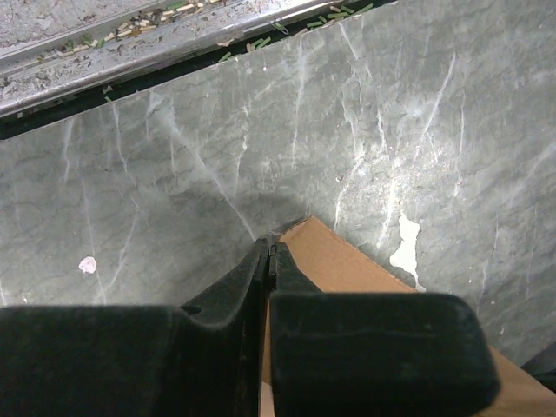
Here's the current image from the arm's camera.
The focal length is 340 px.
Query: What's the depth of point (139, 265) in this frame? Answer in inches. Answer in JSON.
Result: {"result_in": 7.3}
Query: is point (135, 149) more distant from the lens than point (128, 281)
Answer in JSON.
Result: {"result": false}
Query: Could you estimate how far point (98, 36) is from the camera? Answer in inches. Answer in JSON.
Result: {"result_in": 5.8}
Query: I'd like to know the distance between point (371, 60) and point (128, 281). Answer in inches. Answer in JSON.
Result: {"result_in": 6.7}
